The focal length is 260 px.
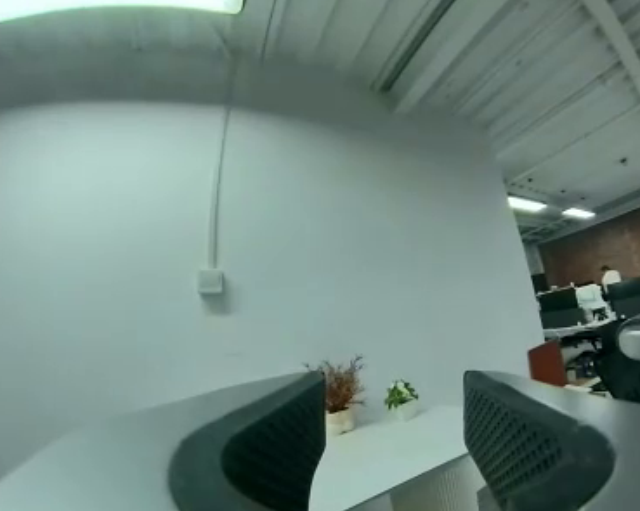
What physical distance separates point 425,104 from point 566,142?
184.1cm

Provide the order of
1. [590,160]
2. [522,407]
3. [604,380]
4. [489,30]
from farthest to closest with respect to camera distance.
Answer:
[590,160] → [489,30] → [604,380] → [522,407]

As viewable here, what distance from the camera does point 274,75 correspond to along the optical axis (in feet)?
4.460

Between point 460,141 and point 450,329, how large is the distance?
138.7cm

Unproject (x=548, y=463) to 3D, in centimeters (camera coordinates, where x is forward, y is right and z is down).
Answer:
(3.7, 5.0, 5.2)

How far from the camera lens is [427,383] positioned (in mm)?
1088

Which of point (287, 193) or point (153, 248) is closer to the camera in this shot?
point (153, 248)

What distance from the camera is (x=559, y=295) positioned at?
251.7cm

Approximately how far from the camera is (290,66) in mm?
1404

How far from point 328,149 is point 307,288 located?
2.351ft

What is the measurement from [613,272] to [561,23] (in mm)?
4453

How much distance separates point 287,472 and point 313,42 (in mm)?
1745

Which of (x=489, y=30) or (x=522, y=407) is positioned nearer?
(x=522, y=407)

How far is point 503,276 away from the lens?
1396 mm

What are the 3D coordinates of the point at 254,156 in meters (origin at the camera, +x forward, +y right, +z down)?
(1.194, -0.316, -0.448)

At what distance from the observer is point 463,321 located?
1.230 metres

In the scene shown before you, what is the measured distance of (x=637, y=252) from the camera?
2402mm

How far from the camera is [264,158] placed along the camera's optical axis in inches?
47.42

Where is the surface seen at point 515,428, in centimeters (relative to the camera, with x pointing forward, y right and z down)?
(5.2, 5.1, 5.0)

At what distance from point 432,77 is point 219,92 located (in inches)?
46.42

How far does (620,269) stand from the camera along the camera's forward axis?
2.678m

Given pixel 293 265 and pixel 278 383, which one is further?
pixel 293 265

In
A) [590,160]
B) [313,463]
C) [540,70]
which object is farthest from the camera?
[590,160]
